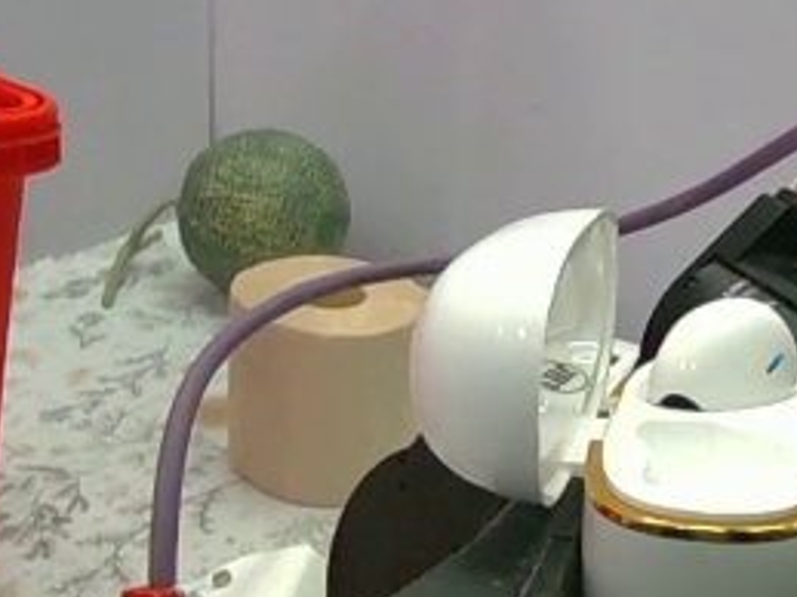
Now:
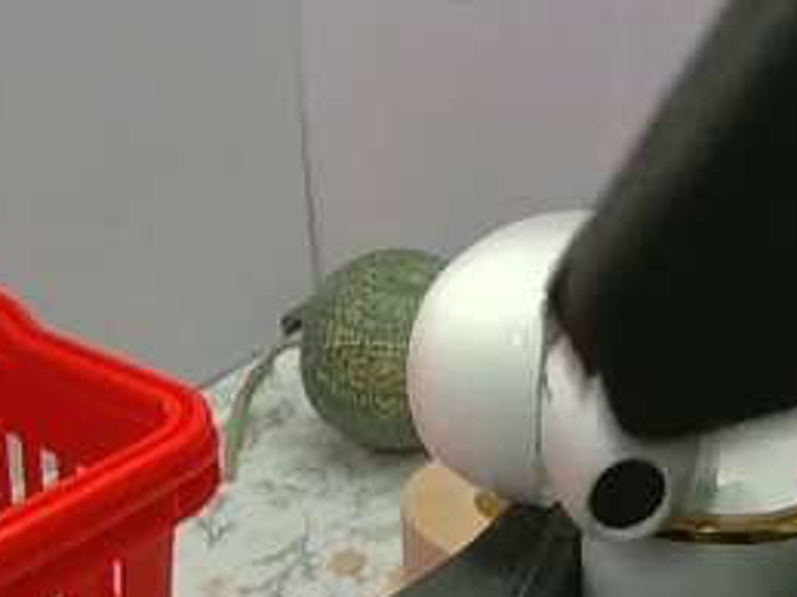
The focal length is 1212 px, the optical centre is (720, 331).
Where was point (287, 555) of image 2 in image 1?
[145, 360]
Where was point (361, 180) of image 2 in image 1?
[257, 84]
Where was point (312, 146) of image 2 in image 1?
[217, 52]
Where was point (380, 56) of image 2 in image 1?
out of view
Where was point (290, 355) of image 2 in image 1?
[178, 227]
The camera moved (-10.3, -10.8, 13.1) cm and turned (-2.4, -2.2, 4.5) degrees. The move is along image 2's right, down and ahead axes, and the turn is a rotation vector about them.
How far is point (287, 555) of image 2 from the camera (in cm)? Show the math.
Same point in image 1: (145, 360)
Lens distortion: small
With the camera's turn undone = (145, 360) rotated by (2.4, 2.2, -4.5) degrees = (203, 352)
Disparity in y = 352 - 555 = -203 px
Pixels from centre = 352 - 331 = 21 px
Depth = (focal length * move down - pixels from centre * move ahead) / disparity = (1212 * (-10.8) - 21 * 13.1) / (-203) = (-13089.6 - 275.1) / (-203) = -13364.7 / (-203) = 65.8 cm
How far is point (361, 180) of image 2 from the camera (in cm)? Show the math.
Same point in image 1: (257, 84)
Lens distortion: small
With the camera's turn undone = (257, 84) rotated by (2.4, 2.2, -4.5) degrees = (286, 70)
Disparity in y = 70 - 180 = -110 px
Pixels from centre = 70 - 331 = -261 px
Depth = (focal length * move down - pixels from centre * move ahead) / disparity = (1212 * (-10.8) - (-261) * 13.1) / (-110) = (-13089.6 - (-3419.1)) / (-110) = -9670.5 / (-110) = 87.9 cm
